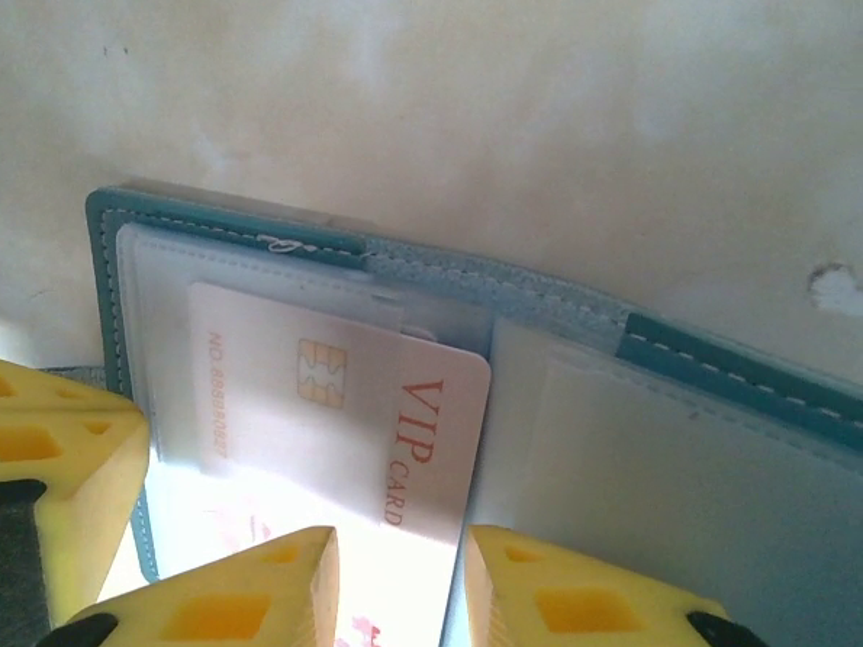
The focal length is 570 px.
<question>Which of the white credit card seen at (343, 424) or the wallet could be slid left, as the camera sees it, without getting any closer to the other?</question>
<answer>The white credit card.</answer>
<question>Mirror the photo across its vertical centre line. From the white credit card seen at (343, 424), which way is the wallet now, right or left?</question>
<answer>Left.</answer>
